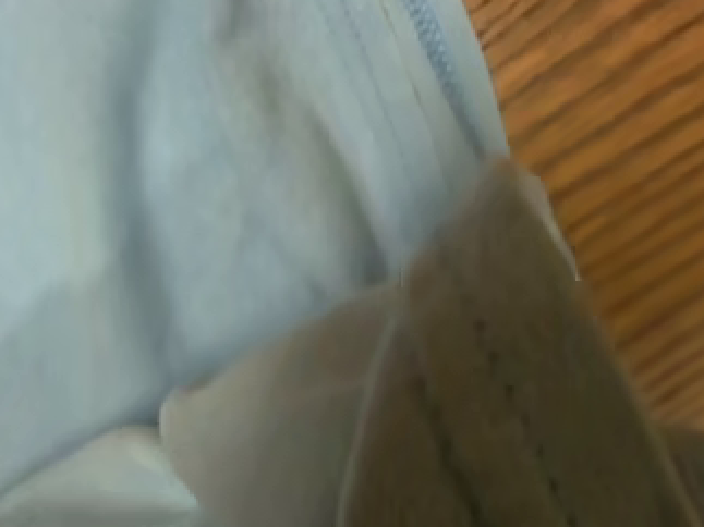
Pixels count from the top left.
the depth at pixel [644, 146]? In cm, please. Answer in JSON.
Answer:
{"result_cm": 17.6}
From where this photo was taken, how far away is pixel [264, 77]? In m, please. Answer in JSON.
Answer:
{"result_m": 0.184}
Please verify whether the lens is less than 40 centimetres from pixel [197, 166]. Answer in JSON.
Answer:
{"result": true}
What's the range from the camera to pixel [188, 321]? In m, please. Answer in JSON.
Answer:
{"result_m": 0.192}
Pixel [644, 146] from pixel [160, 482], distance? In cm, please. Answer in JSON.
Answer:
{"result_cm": 15.7}
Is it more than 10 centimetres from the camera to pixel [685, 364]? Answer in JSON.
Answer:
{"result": true}
